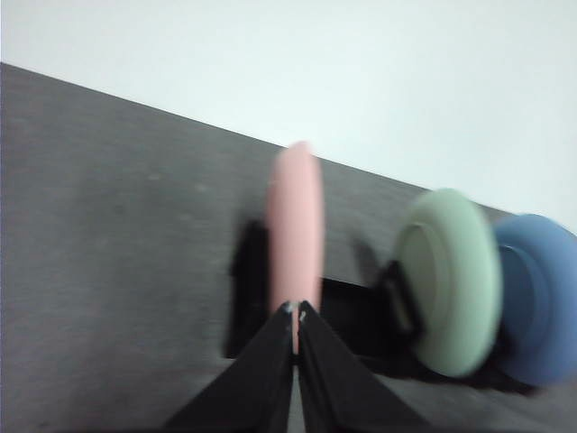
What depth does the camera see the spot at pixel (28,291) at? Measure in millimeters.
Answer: ~365 mm.
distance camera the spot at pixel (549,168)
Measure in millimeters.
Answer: ~910 mm.
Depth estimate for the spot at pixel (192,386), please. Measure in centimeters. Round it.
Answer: ~36 cm.
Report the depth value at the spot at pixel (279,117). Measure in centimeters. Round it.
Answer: ~75 cm.
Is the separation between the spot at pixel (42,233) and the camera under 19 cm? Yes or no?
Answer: No.
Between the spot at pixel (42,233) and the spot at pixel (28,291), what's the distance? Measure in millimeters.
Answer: ~77 mm.
